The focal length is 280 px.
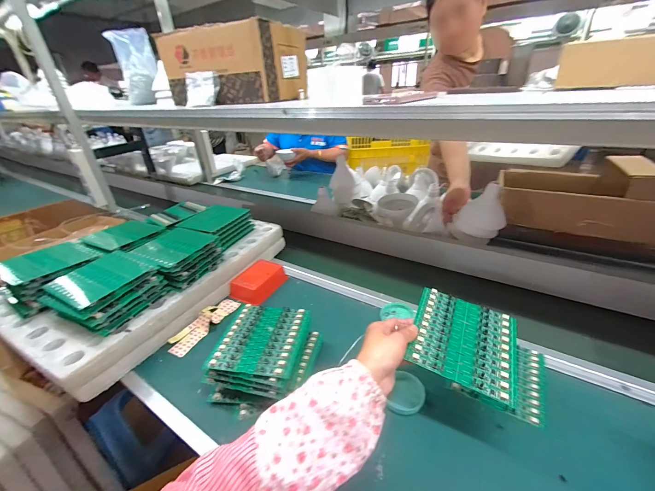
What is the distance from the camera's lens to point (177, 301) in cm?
56.8

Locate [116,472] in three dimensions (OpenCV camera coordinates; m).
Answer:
(-0.622, 0.671, 0.825)

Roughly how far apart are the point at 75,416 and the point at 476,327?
3.207ft

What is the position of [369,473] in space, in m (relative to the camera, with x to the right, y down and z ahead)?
(0.053, 0.286, 0.351)

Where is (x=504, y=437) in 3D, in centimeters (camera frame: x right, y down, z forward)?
(23.9, 26.1, 37.9)

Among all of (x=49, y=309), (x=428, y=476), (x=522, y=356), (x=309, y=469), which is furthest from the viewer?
(x=49, y=309)

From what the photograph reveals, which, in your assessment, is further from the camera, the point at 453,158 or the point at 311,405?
the point at 453,158

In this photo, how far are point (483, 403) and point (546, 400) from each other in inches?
3.72

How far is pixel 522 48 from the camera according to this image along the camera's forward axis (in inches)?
21.44

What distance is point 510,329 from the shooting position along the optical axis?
15.82 inches

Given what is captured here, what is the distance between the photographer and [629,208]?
0.66 meters

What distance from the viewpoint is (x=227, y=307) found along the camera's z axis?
25.42 inches

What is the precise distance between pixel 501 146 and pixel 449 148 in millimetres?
267

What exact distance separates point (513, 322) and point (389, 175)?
96.6 cm

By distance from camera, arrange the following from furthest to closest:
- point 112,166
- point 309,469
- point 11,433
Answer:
point 112,166 → point 11,433 → point 309,469

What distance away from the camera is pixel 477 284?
72.4cm

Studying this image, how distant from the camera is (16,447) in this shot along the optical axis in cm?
60.3

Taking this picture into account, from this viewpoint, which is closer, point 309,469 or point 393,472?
point 309,469

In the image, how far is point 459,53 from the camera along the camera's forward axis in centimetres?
103.1

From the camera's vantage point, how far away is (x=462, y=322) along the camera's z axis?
0.41 metres

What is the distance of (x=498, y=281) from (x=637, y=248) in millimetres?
342

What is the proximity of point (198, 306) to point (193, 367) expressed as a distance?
0.14 m

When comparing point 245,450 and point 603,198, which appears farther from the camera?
point 603,198
